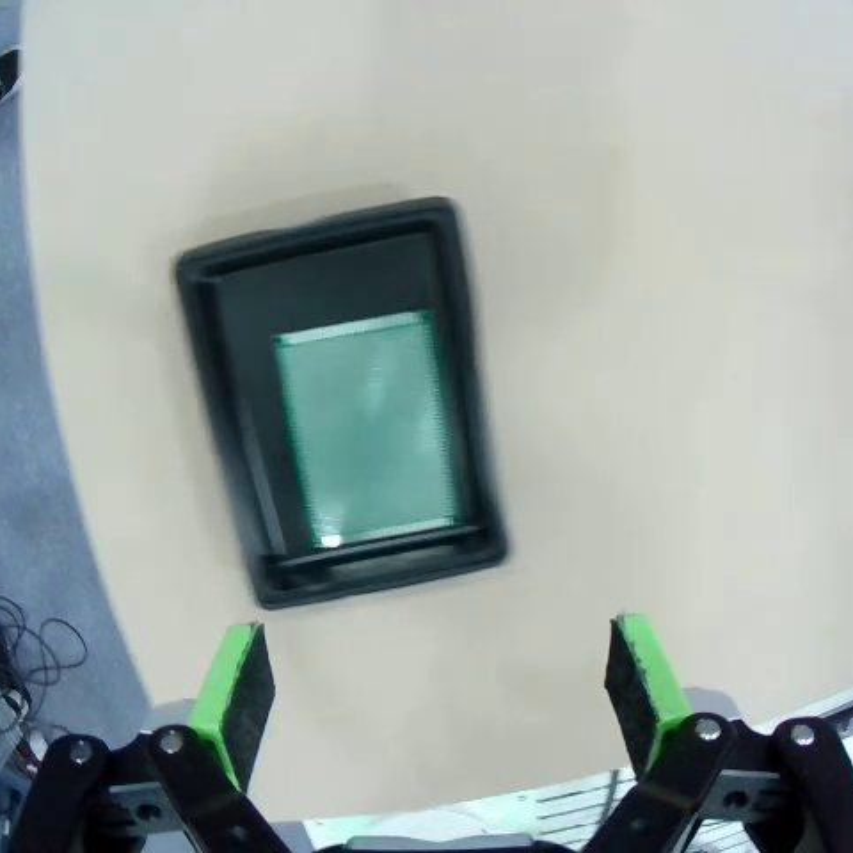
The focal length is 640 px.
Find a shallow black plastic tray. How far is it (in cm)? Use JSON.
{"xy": [377, 262], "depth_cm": 31.2}
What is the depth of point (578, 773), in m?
0.41
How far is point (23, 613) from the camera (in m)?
1.27
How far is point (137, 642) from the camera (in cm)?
35.8
